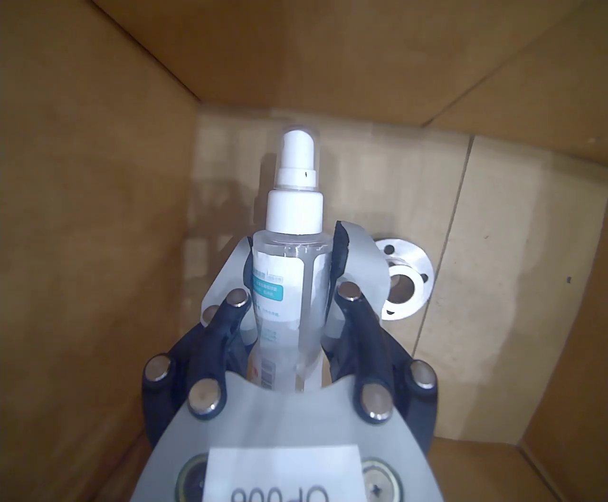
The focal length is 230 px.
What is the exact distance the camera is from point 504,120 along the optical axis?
0.108 metres

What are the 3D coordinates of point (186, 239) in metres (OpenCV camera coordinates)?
(-0.076, -0.003, 0.161)

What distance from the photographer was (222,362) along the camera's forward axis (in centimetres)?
6.7

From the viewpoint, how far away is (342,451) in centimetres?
4.7

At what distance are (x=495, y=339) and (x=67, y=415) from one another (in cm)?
24.8

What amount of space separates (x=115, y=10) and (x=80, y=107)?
3.6 cm

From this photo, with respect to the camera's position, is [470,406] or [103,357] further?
[470,406]

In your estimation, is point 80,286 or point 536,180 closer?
point 80,286

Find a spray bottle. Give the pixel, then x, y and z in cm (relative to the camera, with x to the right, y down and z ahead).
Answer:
[294, 209], at (0.0, -1.5, 10.0)

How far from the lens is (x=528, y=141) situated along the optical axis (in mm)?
127

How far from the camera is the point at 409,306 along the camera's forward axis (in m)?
0.149

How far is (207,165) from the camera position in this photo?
0.154m

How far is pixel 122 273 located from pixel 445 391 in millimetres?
226

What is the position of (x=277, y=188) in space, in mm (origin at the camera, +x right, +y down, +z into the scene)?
(-8, -25, 105)

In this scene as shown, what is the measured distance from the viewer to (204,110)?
148 millimetres

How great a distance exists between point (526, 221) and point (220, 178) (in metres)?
0.208

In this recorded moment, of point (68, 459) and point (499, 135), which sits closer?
point (68, 459)

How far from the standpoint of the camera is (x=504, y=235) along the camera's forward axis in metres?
0.143
